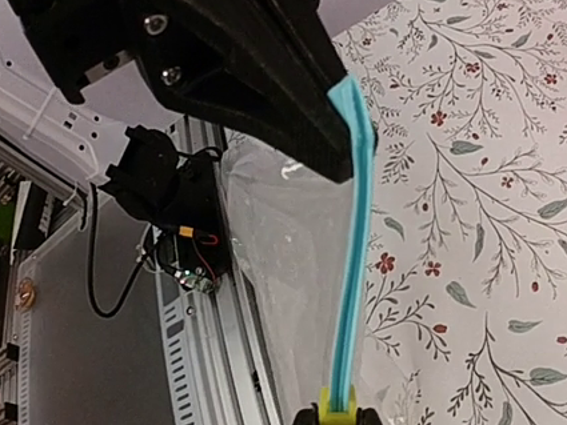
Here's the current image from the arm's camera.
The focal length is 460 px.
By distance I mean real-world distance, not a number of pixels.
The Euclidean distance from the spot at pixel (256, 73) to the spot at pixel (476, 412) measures 31.4 centimeters.
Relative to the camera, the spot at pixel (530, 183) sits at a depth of 35.8 centimeters.
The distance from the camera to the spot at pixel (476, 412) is 30.1 centimeters.
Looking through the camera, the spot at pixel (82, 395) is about 55.6 centimeters away.
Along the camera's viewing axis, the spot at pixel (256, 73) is 9.5 centimeters out.
